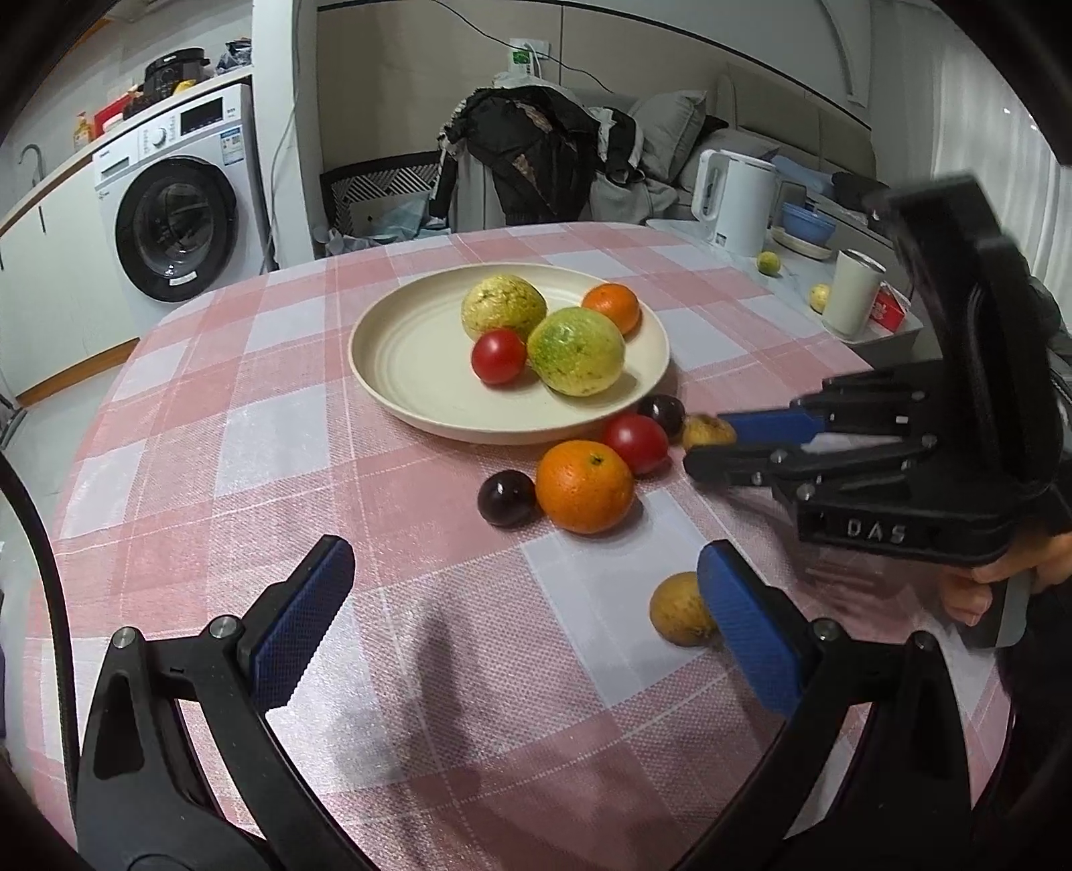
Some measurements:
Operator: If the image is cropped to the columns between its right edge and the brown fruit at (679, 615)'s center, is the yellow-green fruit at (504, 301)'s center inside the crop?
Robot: no
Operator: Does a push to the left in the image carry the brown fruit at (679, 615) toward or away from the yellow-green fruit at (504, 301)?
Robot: toward
